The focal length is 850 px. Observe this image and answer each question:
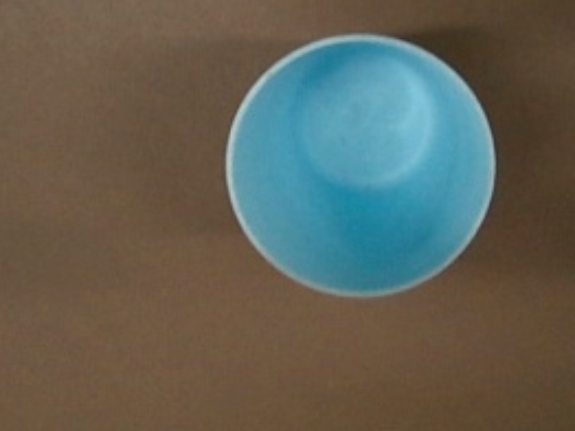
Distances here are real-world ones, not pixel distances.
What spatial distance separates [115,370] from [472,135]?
186 mm

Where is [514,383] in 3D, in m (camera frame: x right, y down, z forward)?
(0.092, 0.068, 0.343)

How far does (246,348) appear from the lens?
35.2 centimetres

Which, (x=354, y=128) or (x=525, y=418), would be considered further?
(x=525, y=418)

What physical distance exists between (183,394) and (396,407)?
3.47 inches

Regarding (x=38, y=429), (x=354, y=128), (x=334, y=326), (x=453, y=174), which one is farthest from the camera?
(x=38, y=429)

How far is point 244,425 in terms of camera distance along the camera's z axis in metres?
0.361

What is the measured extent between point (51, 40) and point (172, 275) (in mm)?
103

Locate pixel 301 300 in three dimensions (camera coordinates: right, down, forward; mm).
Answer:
(6, 33, 343)

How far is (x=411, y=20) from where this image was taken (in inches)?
12.15

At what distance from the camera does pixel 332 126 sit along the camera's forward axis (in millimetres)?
321

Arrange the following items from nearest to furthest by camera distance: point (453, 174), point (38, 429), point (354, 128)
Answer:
point (453, 174) → point (354, 128) → point (38, 429)

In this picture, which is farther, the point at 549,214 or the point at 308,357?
the point at 308,357

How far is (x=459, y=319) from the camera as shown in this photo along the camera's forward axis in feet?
1.110

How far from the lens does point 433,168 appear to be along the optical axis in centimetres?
30.8

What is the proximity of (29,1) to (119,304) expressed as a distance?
0.407ft

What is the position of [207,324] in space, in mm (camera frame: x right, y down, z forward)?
(-32, 44, 351)

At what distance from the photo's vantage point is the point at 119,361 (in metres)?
0.359

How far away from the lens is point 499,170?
320mm

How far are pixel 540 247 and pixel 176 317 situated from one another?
14.8 centimetres

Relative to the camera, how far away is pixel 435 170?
30.5 centimetres

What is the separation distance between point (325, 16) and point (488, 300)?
12.7 cm
